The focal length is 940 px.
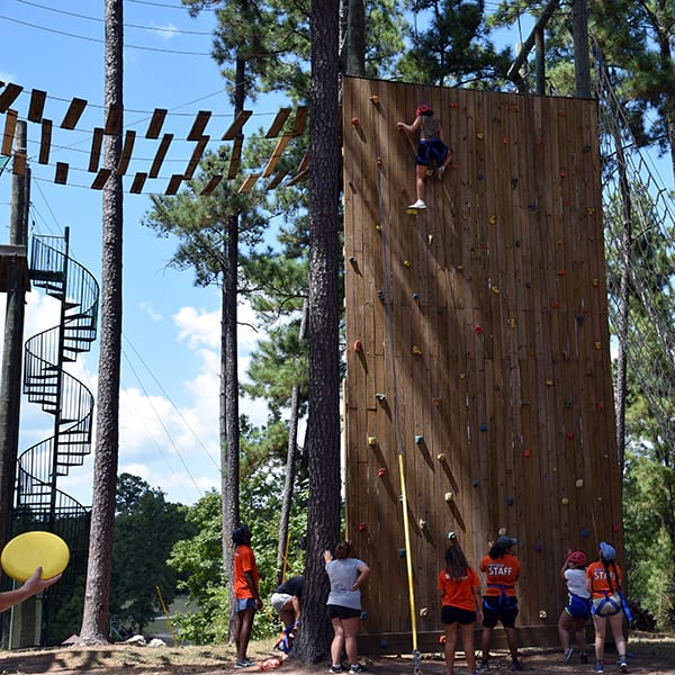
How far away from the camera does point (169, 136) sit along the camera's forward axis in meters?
10.1

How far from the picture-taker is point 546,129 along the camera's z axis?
11305 millimetres

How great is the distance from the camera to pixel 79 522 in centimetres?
1441

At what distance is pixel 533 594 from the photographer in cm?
1018

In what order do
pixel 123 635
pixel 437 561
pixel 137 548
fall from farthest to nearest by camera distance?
pixel 137 548, pixel 123 635, pixel 437 561

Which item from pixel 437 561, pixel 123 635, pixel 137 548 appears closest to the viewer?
pixel 437 561

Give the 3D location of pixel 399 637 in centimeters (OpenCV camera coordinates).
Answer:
(64, 307, 959)

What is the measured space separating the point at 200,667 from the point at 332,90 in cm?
625

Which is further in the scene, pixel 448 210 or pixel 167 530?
pixel 167 530

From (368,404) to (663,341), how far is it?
499cm

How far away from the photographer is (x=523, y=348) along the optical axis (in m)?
10.8

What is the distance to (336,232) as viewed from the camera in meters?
10.2

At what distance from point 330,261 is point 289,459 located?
13.0 meters

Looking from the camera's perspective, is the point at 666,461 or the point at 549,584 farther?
the point at 666,461

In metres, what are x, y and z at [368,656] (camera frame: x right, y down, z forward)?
(0.31, 3.23, 9.51)

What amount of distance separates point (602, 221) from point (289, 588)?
18.7ft

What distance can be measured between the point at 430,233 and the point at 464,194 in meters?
0.66

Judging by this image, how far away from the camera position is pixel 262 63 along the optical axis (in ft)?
64.1

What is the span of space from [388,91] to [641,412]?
14796mm

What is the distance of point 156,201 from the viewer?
2238 cm

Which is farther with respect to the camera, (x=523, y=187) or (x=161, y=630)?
(x=161, y=630)

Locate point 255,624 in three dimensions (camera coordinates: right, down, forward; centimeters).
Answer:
(-192, 676, 2206)

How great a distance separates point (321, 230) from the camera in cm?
1003
